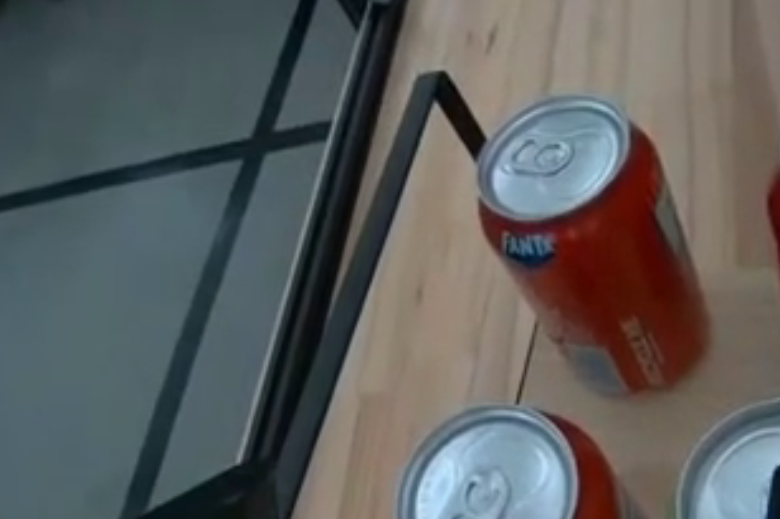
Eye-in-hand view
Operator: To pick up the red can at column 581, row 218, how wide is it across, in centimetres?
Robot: Roughly 6.1 cm.
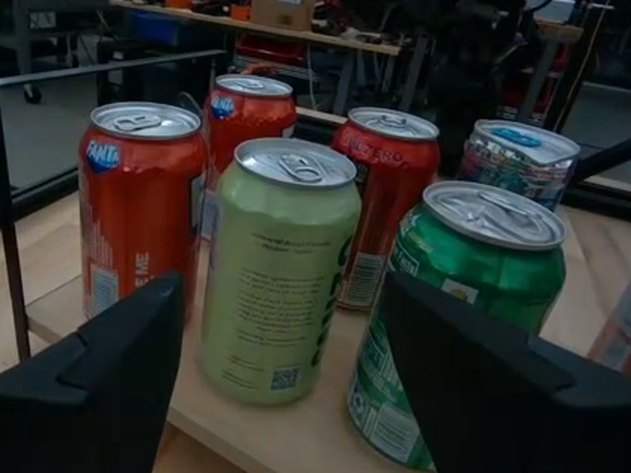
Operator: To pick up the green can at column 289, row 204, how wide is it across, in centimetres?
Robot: Roughly 6.0 cm.
